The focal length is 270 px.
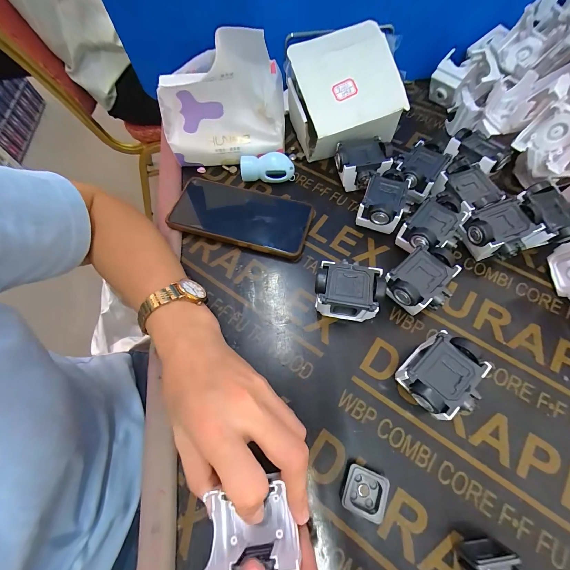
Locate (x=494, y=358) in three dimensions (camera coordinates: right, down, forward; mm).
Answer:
(195, 69, 249)

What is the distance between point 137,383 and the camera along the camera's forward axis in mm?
406

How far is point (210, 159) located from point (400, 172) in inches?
9.33

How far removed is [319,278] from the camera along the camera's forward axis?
0.243 m

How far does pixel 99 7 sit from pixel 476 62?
82.7cm

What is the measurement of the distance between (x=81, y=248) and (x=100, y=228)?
29 millimetres

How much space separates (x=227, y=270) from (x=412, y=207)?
0.700 feet

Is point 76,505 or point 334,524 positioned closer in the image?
point 334,524

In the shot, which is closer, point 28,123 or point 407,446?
point 407,446

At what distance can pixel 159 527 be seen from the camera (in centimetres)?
20.2

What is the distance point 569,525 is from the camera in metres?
0.198

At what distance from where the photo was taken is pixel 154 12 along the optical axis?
25.2cm

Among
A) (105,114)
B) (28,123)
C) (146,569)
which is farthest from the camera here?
(28,123)

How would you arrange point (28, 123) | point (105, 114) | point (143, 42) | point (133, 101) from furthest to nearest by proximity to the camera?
point (28, 123) → point (105, 114) → point (133, 101) → point (143, 42)

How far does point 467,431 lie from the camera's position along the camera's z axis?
0.226m

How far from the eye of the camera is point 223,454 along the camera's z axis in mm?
151

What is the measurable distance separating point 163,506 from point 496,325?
33.4 cm

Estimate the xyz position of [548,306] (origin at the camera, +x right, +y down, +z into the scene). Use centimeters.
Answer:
(26.4, 2.2, 26.9)

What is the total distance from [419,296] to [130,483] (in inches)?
15.34

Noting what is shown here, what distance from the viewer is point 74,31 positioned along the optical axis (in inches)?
26.00

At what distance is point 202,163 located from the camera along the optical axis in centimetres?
35.7

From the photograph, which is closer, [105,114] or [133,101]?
[133,101]

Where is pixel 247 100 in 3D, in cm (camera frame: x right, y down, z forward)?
(-4.5, -22.0, 31.9)
